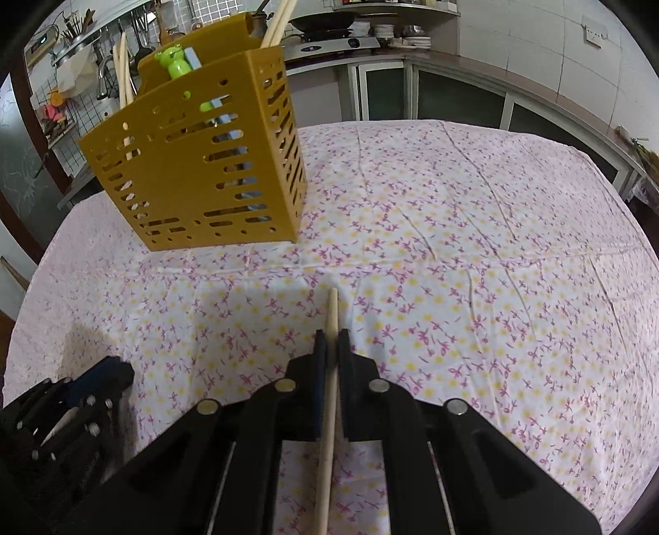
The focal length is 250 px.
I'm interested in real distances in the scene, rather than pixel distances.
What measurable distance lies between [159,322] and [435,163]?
0.906 ft

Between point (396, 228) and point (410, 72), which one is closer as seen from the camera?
point (396, 228)

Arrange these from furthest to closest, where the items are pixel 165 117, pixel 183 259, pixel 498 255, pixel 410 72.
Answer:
pixel 410 72 > pixel 183 259 > pixel 498 255 > pixel 165 117

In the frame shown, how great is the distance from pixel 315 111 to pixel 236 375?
1077mm

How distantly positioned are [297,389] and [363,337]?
65 mm

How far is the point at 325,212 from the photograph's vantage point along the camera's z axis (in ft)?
0.636

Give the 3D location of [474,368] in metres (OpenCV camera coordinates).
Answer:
(0.077, 0.052, 0.112)

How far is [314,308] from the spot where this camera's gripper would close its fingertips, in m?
0.025

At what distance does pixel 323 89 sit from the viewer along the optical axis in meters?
0.859

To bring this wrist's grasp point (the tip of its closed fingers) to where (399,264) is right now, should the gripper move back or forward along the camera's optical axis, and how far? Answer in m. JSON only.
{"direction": "forward", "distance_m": 0.028}

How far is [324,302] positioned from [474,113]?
1117 mm

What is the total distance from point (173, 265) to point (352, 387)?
0.176m

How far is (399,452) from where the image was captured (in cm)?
4.7

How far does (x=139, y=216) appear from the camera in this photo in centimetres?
16.3

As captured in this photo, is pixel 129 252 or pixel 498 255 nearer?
pixel 498 255

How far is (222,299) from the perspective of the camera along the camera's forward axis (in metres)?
0.156

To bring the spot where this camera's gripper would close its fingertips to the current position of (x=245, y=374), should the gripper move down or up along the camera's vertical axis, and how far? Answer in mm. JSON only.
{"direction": "down", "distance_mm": 21}

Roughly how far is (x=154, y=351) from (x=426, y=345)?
0.172 metres

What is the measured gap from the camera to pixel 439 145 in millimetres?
242

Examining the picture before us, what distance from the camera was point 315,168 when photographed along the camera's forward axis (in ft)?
0.757

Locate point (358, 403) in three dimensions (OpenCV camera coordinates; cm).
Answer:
(0.9, 4.0, 7.0)

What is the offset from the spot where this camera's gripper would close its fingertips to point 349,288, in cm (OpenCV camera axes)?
(1.0, -2.6, 2.2)

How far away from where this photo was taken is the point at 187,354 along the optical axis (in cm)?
13.4

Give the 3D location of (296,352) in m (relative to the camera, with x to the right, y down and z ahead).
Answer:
(-0.018, 0.044, 0.132)

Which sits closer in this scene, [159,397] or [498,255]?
[159,397]

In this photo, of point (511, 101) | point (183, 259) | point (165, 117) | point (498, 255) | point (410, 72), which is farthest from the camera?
point (410, 72)

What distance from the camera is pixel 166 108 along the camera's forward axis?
0.095 metres
